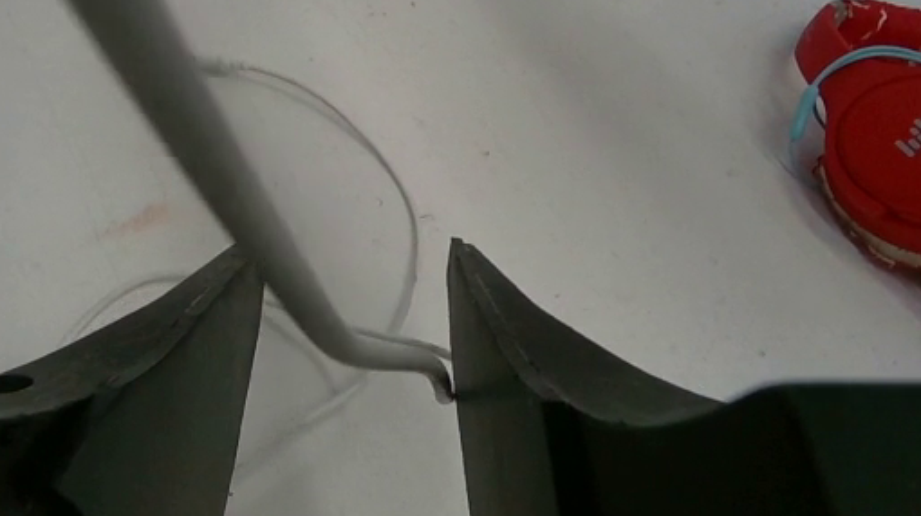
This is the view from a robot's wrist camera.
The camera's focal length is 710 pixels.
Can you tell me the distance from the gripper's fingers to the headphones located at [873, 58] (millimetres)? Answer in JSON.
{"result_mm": 286}
